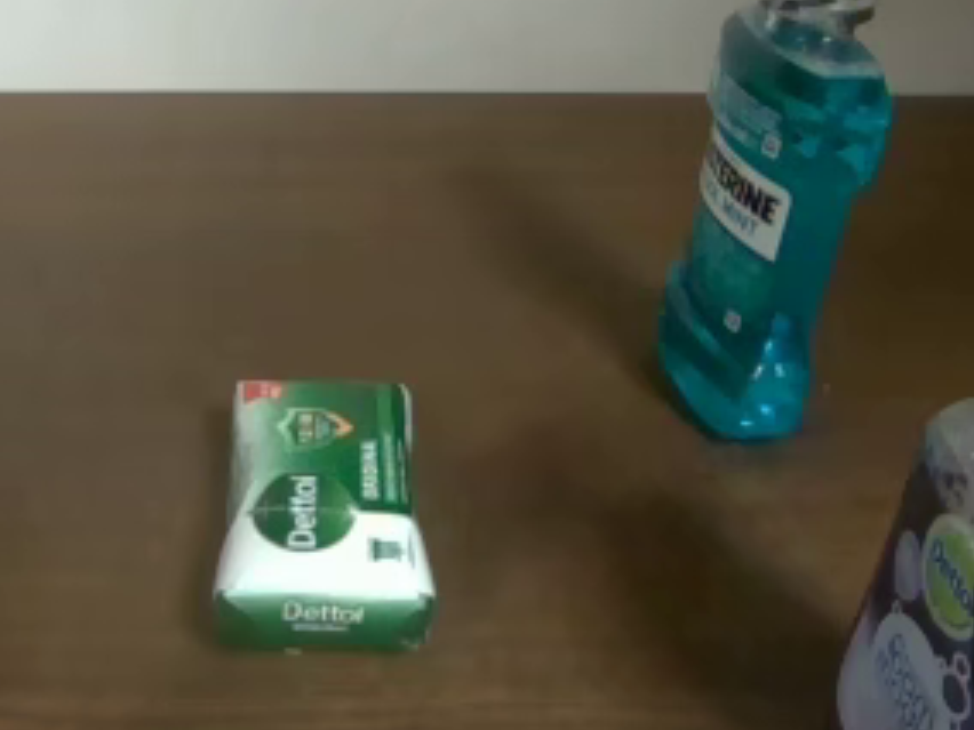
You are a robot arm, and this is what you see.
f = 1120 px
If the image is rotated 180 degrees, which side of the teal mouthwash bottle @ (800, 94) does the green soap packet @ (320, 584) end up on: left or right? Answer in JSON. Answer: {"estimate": "right"}
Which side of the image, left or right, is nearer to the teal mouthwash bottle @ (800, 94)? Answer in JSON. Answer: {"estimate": "right"}
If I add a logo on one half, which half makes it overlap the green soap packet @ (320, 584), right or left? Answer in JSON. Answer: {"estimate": "left"}
